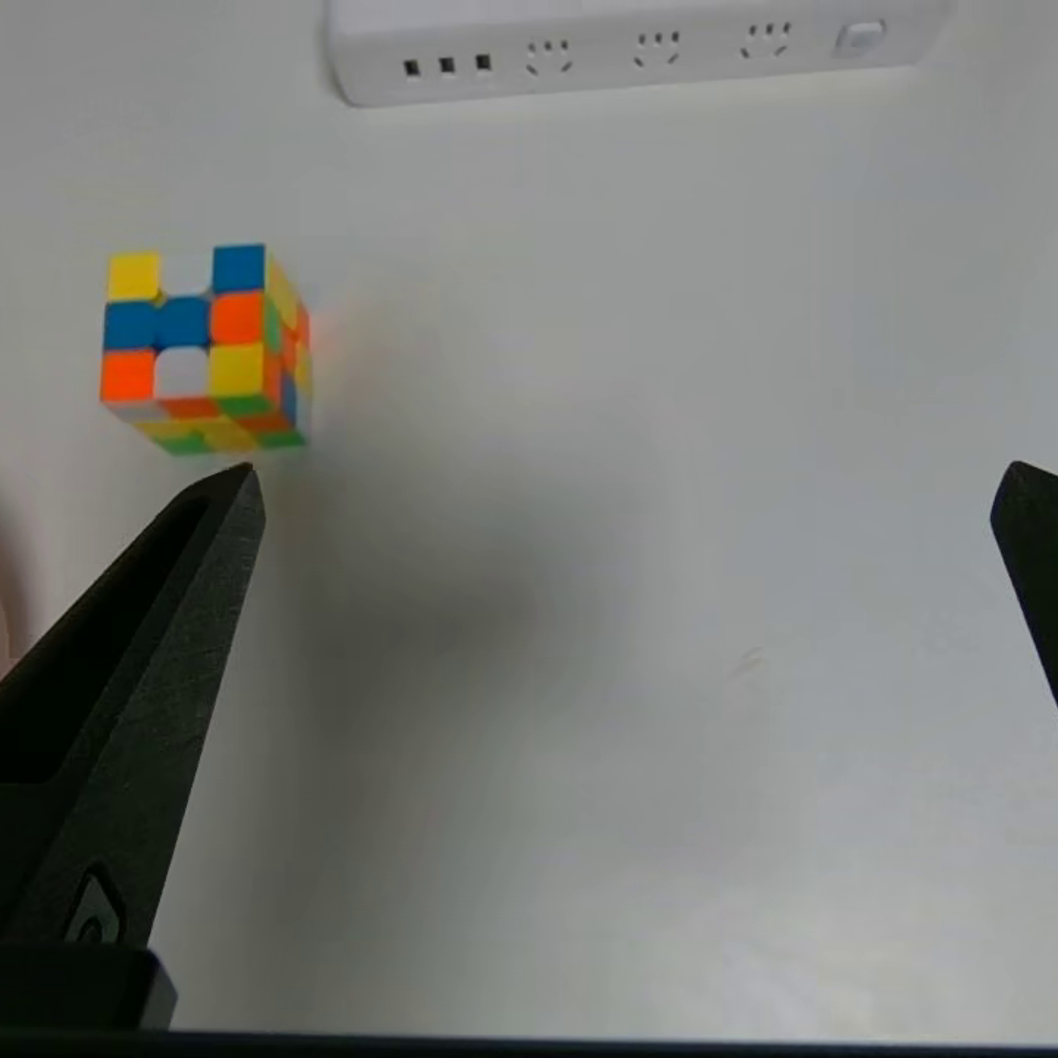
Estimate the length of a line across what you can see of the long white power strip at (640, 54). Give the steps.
Physical size ≈ 24.0 cm
Endpoints: (325, 54), (926, 54)
Size in the image = 926 - 325 = 601 px
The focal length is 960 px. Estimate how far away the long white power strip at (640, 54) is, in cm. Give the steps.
Depth = focal length × physical size / size in the image = 960 × 24.0 / 601 = 38.3 cm
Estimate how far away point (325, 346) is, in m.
0.375
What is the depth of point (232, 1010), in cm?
32.4
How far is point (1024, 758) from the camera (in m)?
0.330
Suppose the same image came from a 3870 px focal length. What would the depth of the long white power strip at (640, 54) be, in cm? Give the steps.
Depth = focal length × physical size / size in the image = 3870 × 24.0 / 601 = 154.5 cm
